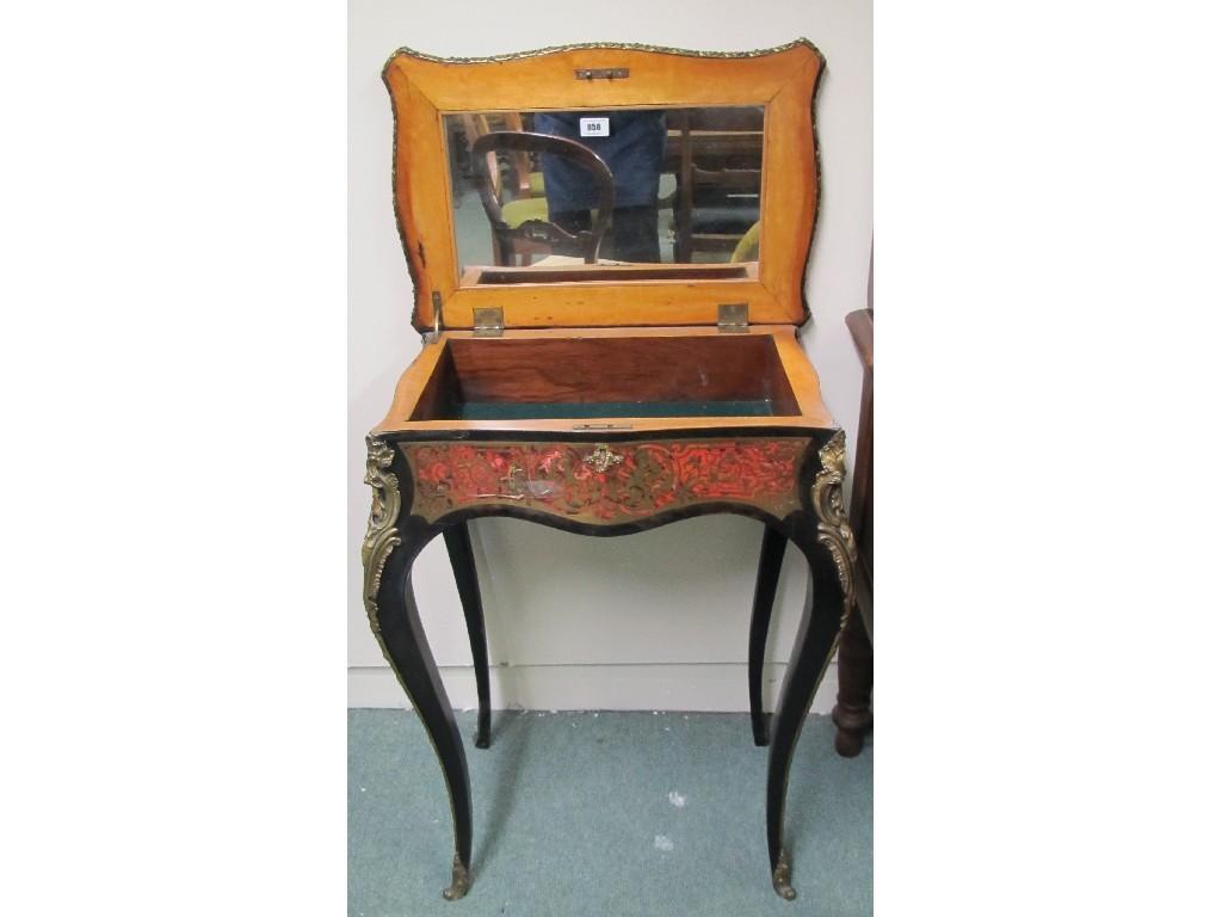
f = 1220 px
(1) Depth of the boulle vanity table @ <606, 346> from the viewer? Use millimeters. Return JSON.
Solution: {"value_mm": 1805}
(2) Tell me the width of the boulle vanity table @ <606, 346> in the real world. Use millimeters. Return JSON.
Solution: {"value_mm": 544}
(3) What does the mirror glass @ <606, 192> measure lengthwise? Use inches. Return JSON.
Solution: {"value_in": 17.7}
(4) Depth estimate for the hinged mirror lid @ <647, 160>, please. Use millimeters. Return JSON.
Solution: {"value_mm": 1762}
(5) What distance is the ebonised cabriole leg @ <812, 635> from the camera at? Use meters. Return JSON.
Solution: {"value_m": 1.621}
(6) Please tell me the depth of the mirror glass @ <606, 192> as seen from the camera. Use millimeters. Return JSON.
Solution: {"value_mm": 1779}
